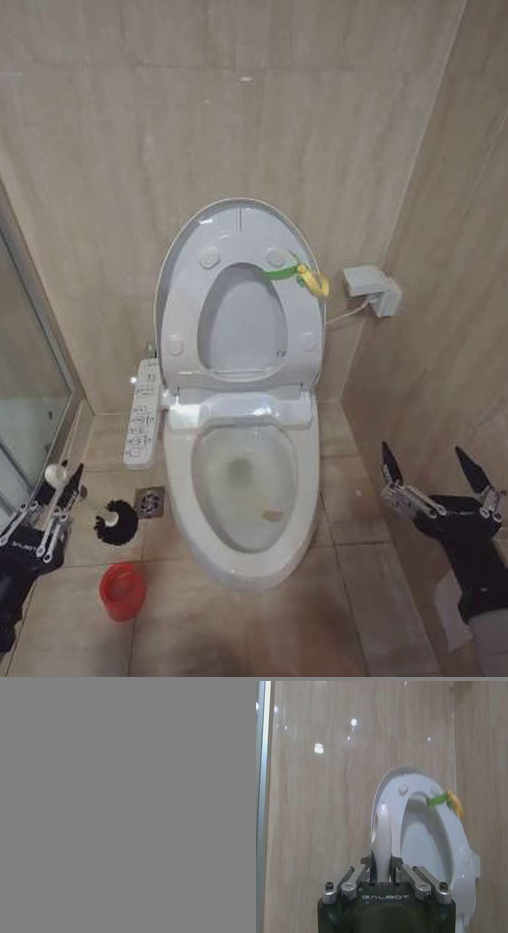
Along the camera's viewing axis, the white brush handle seen at 383,841 is 18 centimeters out.
From the lens, point 461,904 is about 63 centimeters away.
The distance between the lens and point 282,880 is 77 centimeters.
In the comparison between point 372,782 and the raised lid seen at 420,823, the closer to the camera is the raised lid seen at 420,823.
